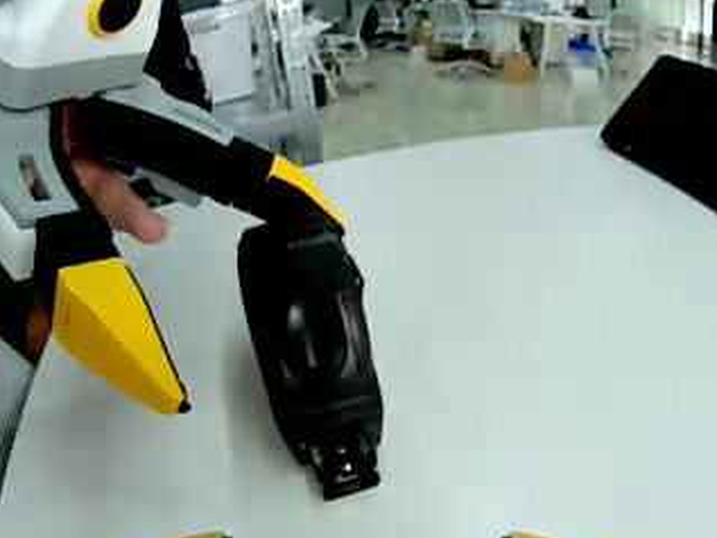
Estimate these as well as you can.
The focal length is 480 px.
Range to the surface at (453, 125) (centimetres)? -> Roughly 282.4 cm.
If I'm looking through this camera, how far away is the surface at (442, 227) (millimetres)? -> Looks like 360 mm.
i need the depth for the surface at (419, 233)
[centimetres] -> I'd say 35.3 cm.
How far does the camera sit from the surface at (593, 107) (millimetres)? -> Maybe 3041 mm.
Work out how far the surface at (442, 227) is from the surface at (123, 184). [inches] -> Straight line: 9.2 in.
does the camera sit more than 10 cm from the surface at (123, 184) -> yep
